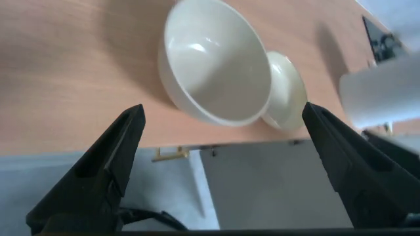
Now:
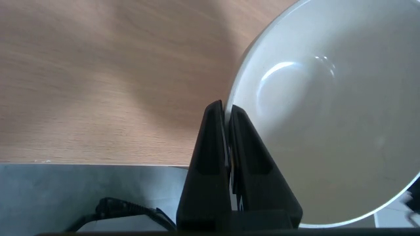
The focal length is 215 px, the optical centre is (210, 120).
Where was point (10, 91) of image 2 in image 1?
[43, 102]
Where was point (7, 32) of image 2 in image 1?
[36, 64]
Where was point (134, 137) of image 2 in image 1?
hidden
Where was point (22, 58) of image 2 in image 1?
[47, 80]
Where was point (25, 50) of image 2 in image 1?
[48, 74]
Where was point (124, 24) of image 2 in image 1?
[111, 47]
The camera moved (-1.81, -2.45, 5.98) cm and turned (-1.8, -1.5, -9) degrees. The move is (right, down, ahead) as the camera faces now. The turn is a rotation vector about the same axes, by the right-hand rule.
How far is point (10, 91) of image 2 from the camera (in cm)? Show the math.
In image 1: (43, 102)
Lens distortion: small
Without the rotation = (43, 102) rotated by (1.8, 1.5, 9) degrees = (56, 70)
Disparity in x = 56 − 10 = 46 px
Pixels from centre = 56 − 210 = -154 px
Depth = (focal length × move right − pixels from centre × move ahead) ÷ disparity = (215 × (-1.81) − (-154) × 5.98) ÷ 46 = (-389.15 − (-920.92)) ÷ 46 = 531.77 ÷ 46 = 11.6 cm
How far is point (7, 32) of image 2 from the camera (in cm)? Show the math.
In image 1: (36, 64)
Lens distortion: small
Without the rotation = (36, 64) rotated by (1.8, 1.5, 9) degrees = (55, 32)
Disparity in x = 55 − 7 = 48 px
Pixels from centre = 55 − 210 = -155 px
Depth = (focal length × move right − pixels from centre × move ahead) ÷ disparity = (215 × (-1.81) − (-155) × 5.98) ÷ 48 = (-389.15 − (-926.9)) ÷ 48 = 537.75 ÷ 48 = 11.2 cm
